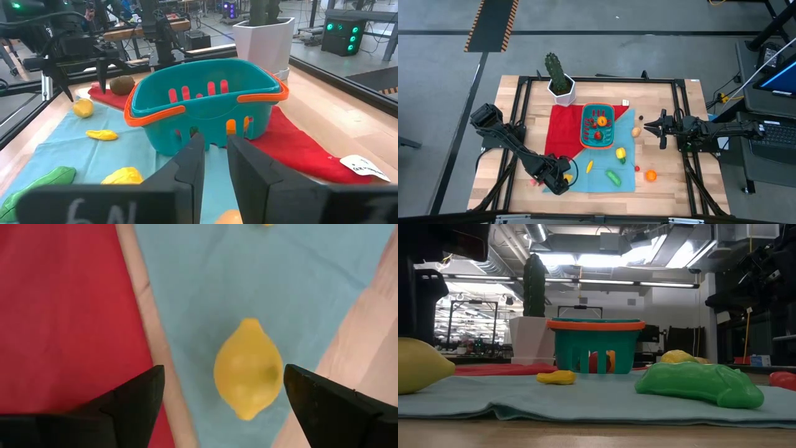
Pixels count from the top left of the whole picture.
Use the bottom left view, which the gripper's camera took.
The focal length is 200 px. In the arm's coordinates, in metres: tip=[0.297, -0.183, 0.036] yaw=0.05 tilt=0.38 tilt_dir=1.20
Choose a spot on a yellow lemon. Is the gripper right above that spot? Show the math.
Yellow lemon: pixel (247, 368)
Going straight down, the gripper lands at: (214, 369)
Error right in the picture ≈ 0.017 m
Error up in the picture ≈ 0.001 m
Picture right, in the arm's axes = (cos(yaw), sin(yaw)) = (cos(0.05), sin(0.05)) = (0.999, 0.050)
Picture up, in the arm's axes = (-sin(yaw), cos(yaw)) = (-0.050, 0.999)
Move = error right * picture right + error up * picture up = 0.017 * (0.999, 0.050) + 0.001 * (-0.050, 0.999) = (0.017, 0.002) m
Goal = tip + move = (0.297, -0.183) + (0.017, 0.002) = (0.314, -0.181) m
Distance to move = sqrt(0.017^2 + 0.002^2) = 0.017 m
Lined up (within 0.02 m)? 0.017 < 0.02, so yes
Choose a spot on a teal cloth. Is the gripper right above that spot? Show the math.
Teal cloth: pixel (205, 280)
Going straight down, the gripper lands at: (214, 369)
Error right in the picture ≈ -0.001 m
Error up in the picture ≈ 0.060 m
Picture right, in the arm's axes = (cos(yaw), sin(yaw)) = (cos(0.05), sin(0.05)) = (0.999, 0.050)
Picture up, in the arm's axes = (-sin(yaw), cos(yaw)) = (-0.050, 0.999)
Move = error right * picture right + error up * picture up = -0.001 * (0.999, 0.050) + 0.060 * (-0.050, 0.999) = (-0.004, 0.060) m
Goal = tip + move = (0.297, -0.183) + (-0.004, 0.060) = (0.293, -0.123) m
Distance to move = sqrt((-0.004)^2 + 0.060^2) = 0.060 m
Lined up (within 0.02 m)? 0.060 >= 0.02, so no
